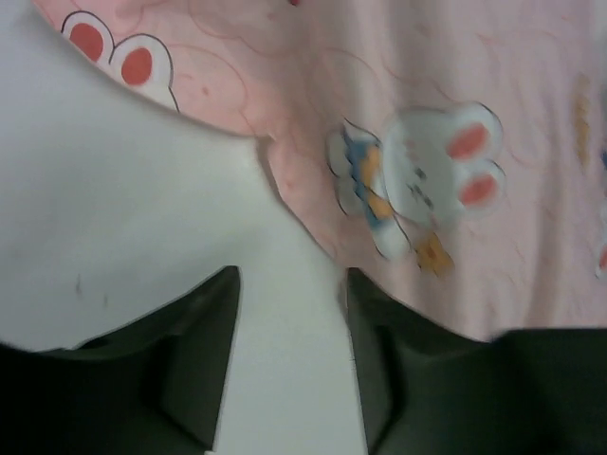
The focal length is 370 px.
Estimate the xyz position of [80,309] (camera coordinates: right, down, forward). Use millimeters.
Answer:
(-131, 49, 229)

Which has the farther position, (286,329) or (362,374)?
(286,329)

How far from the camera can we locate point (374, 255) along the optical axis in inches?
9.57

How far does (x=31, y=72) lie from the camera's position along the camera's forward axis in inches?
8.06

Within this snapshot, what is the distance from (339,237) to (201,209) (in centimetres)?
9.2

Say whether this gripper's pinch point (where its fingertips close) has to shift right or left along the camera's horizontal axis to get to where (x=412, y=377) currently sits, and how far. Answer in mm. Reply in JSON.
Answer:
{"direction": "right", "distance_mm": 23}

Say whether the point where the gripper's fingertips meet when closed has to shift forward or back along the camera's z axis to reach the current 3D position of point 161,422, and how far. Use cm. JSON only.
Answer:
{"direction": "back", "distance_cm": 7.7}

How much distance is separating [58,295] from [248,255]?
11.6cm

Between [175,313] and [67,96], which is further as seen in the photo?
[67,96]

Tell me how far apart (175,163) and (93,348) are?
0.173 meters

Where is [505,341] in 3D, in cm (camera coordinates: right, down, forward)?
(2.0, 1.1, 3.4)

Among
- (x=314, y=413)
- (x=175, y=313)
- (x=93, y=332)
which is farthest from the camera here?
(x=314, y=413)

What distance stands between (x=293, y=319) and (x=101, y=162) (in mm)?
158

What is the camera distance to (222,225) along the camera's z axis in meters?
0.240

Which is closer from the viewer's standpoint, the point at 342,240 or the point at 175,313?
the point at 175,313

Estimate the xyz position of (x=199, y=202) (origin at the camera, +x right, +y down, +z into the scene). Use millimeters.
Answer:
(-59, -17, 235)

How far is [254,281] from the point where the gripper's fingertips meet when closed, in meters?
0.105

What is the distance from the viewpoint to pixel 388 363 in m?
0.068

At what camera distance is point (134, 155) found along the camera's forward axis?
8.75 inches

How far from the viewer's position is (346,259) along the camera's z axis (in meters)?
0.258

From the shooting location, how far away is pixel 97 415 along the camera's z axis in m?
0.056

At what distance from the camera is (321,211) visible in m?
0.248

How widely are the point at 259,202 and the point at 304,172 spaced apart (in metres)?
0.035

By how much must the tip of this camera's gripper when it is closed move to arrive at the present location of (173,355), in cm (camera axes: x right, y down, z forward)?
(-1.9, 1.0, -7.2)

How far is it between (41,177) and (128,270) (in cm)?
7.1

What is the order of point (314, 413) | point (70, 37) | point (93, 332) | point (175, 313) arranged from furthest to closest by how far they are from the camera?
point (314, 413) → point (93, 332) → point (70, 37) → point (175, 313)

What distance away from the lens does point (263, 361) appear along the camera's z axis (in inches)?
10.33
